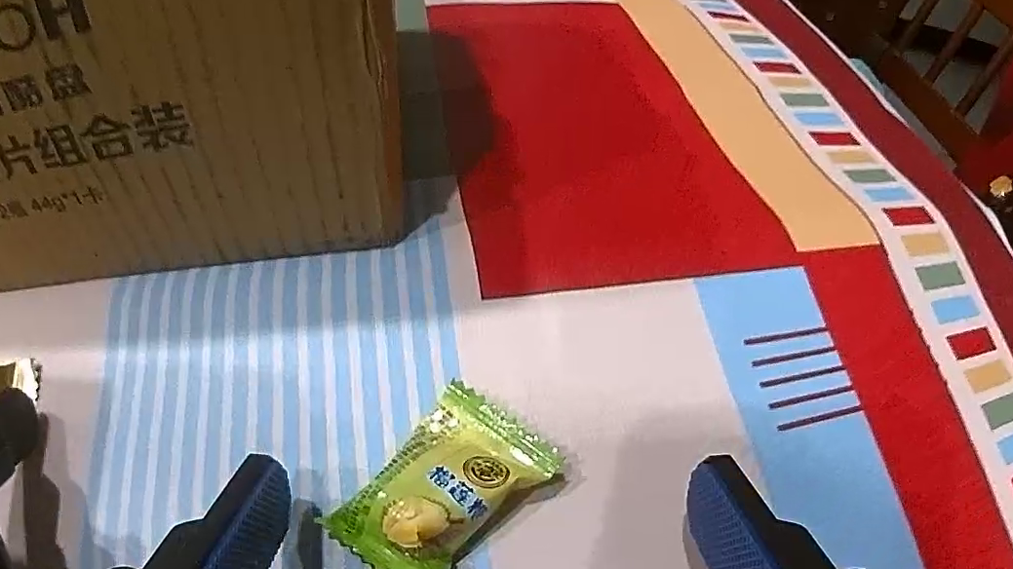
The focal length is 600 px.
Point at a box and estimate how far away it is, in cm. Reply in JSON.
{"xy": [76, 19], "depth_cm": 9.4}
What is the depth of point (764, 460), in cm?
13.5
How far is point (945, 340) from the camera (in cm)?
15.7
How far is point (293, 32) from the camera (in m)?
0.110
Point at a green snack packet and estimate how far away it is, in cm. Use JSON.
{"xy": [466, 455], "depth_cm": 12.4}
